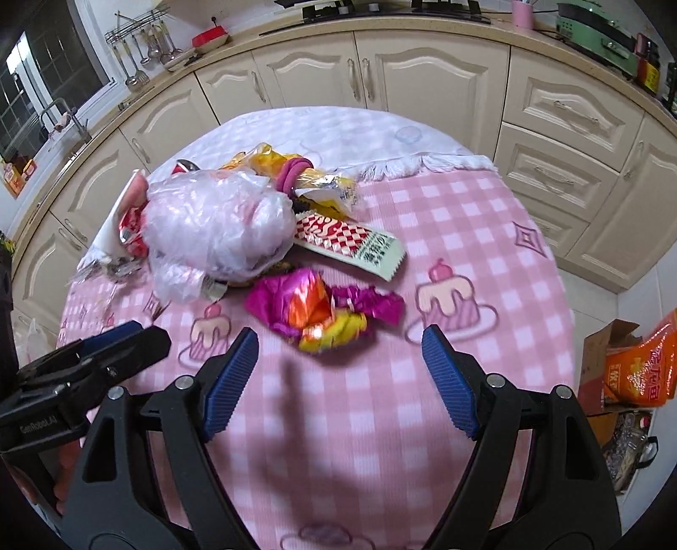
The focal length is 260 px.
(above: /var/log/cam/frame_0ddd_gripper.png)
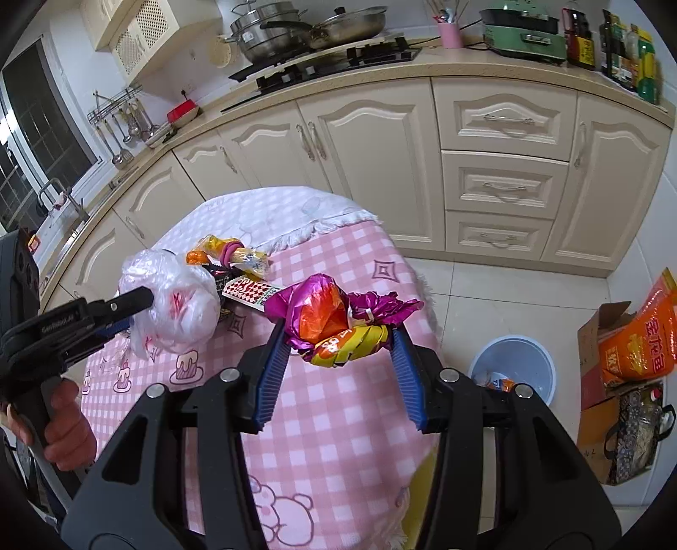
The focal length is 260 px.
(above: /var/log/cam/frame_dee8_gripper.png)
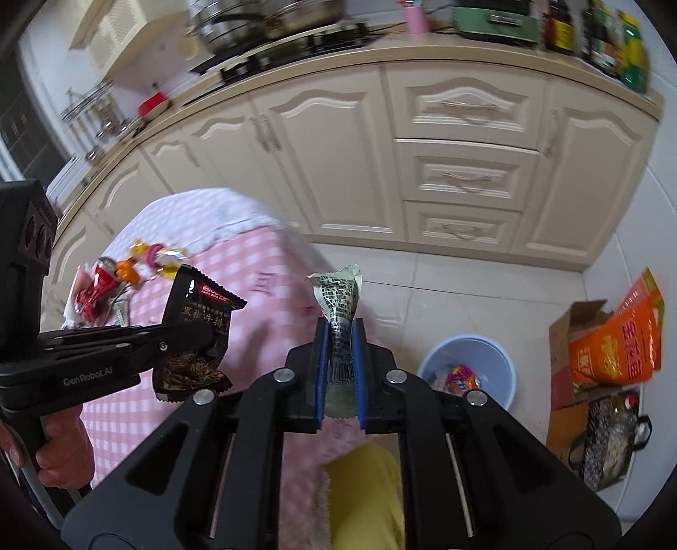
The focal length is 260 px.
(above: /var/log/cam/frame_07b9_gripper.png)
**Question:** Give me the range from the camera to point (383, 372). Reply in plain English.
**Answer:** From the lens, point (383, 372) is about 3.3 inches away.

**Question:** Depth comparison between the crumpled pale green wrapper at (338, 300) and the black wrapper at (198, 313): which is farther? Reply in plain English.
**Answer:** Depth comparison of the crumpled pale green wrapper at (338, 300) and the black wrapper at (198, 313): the farther is the black wrapper.

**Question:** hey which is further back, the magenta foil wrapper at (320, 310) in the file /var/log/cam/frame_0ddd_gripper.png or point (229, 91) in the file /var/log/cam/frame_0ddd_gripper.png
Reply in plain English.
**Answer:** For the magenta foil wrapper at (320, 310) in the file /var/log/cam/frame_0ddd_gripper.png versus point (229, 91) in the file /var/log/cam/frame_0ddd_gripper.png, the deeper object is point (229, 91) in the file /var/log/cam/frame_0ddd_gripper.png.

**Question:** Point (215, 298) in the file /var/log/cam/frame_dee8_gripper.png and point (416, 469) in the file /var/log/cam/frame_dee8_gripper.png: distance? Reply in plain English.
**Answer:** The real-world distance between point (215, 298) in the file /var/log/cam/frame_dee8_gripper.png and point (416, 469) in the file /var/log/cam/frame_dee8_gripper.png is approximately 7.8 inches.

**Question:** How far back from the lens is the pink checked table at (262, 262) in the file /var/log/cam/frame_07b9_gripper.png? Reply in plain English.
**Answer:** The scene depth at the pink checked table at (262, 262) in the file /var/log/cam/frame_07b9_gripper.png is 9.2 inches.

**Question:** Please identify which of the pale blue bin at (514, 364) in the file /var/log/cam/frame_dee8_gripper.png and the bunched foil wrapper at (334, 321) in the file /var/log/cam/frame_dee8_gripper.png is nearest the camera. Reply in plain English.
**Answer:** Of the pale blue bin at (514, 364) in the file /var/log/cam/frame_dee8_gripper.png and the bunched foil wrapper at (334, 321) in the file /var/log/cam/frame_dee8_gripper.png, the shallower in depth is the bunched foil wrapper.

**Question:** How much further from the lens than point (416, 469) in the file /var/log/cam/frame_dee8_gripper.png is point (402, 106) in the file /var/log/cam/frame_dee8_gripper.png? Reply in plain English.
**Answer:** Point (402, 106) in the file /var/log/cam/frame_dee8_gripper.png is more remote from the camera than point (416, 469) in the file /var/log/cam/frame_dee8_gripper.png by 18.7 inches.

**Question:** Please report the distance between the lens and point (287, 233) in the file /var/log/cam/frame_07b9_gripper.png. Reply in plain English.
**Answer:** The camera's distance to point (287, 233) in the file /var/log/cam/frame_07b9_gripper.png comes out to 11.5 inches.

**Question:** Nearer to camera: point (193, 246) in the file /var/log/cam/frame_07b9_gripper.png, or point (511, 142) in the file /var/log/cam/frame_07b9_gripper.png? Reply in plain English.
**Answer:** Measured from the camera, the closer of point (193, 246) in the file /var/log/cam/frame_07b9_gripper.png and point (511, 142) in the file /var/log/cam/frame_07b9_gripper.png is point (193, 246) in the file /var/log/cam/frame_07b9_gripper.png.

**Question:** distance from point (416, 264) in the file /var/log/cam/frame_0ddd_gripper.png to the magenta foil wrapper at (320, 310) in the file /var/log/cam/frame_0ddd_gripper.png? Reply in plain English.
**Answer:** distance from point (416, 264) in the file /var/log/cam/frame_0ddd_gripper.png to the magenta foil wrapper at (320, 310) in the file /var/log/cam/frame_0ddd_gripper.png is roughly 2.8 inches

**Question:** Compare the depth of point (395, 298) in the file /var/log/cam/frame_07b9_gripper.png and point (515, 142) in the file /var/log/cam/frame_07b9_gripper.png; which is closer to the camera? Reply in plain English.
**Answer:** Between point (395, 298) in the file /var/log/cam/frame_07b9_gripper.png and point (515, 142) in the file /var/log/cam/frame_07b9_gripper.png, the lens is nearest to point (515, 142) in the file /var/log/cam/frame_07b9_gripper.png.

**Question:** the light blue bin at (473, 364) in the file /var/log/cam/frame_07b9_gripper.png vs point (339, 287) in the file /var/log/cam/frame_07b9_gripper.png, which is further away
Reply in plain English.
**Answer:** Between point (339, 287) in the file /var/log/cam/frame_07b9_gripper.png and the light blue bin at (473, 364) in the file /var/log/cam/frame_07b9_gripper.png, the one that lies farther from the camera is the light blue bin at (473, 364) in the file /var/log/cam/frame_07b9_gripper.png.

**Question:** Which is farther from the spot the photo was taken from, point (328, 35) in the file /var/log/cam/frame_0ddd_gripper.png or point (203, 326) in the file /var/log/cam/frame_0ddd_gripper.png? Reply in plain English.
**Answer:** From the camera's viewpoint, the farther of point (328, 35) in the file /var/log/cam/frame_0ddd_gripper.png and point (203, 326) in the file /var/log/cam/frame_0ddd_gripper.png is point (328, 35) in the file /var/log/cam/frame_0ddd_gripper.png.

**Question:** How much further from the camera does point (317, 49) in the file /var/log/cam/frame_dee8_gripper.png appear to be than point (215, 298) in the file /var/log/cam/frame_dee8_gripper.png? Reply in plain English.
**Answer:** Point (317, 49) in the file /var/log/cam/frame_dee8_gripper.png is farther from the camera than point (215, 298) in the file /var/log/cam/frame_dee8_gripper.png by 19.4 inches.

